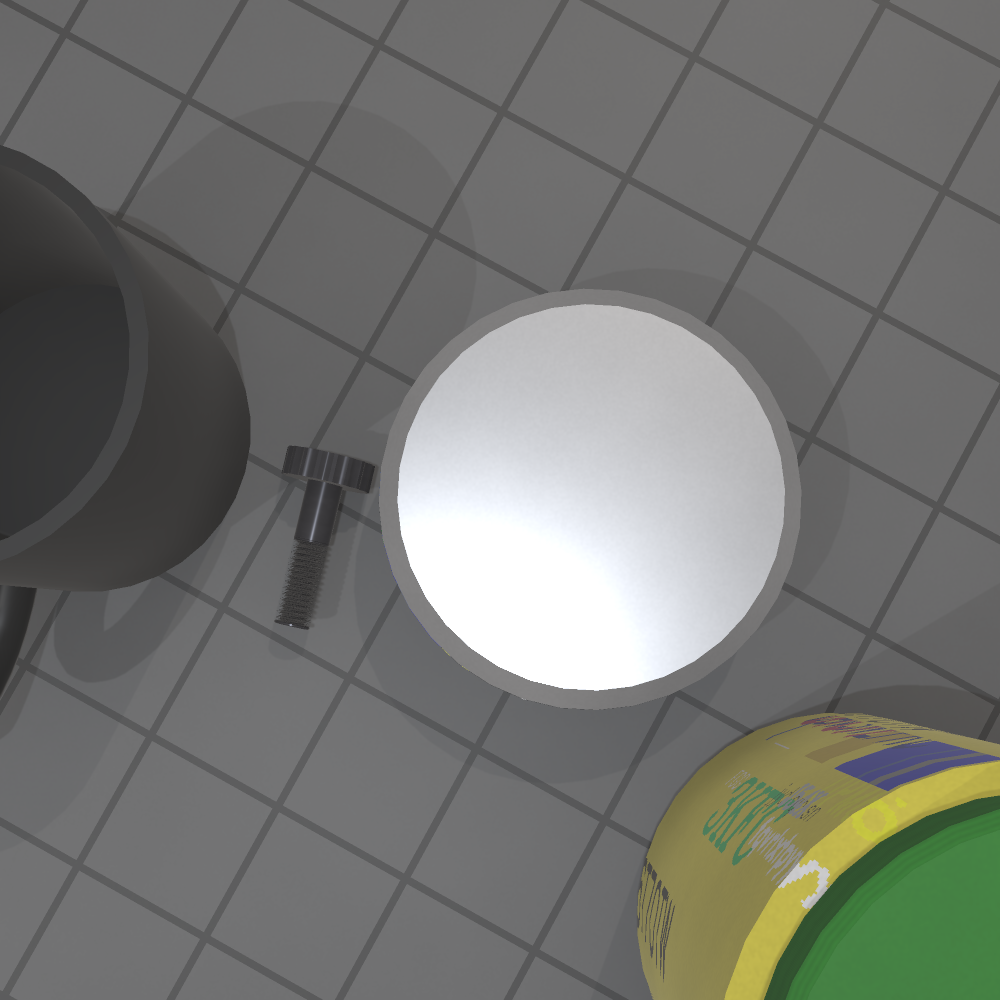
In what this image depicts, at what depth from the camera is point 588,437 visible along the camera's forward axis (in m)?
0.320

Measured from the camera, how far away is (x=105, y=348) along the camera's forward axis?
13.89 inches

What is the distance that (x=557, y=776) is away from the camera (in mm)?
349

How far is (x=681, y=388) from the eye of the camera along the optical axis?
12.62 inches

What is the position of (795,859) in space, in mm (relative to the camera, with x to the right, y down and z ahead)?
(41, 50, 221)

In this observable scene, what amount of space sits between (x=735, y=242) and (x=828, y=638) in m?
0.090

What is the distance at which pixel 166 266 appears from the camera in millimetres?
358

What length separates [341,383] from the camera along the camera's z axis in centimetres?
35.6

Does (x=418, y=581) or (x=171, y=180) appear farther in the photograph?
(x=171, y=180)

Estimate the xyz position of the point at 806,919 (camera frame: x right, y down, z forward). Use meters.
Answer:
(0.040, 0.055, 0.210)

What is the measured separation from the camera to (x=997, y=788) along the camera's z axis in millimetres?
216

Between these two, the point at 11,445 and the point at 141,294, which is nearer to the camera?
the point at 141,294

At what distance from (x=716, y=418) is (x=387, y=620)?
8.6cm

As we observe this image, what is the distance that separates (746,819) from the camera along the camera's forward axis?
10.51 inches

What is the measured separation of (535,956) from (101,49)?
223 mm

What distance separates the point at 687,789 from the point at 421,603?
7.0 cm
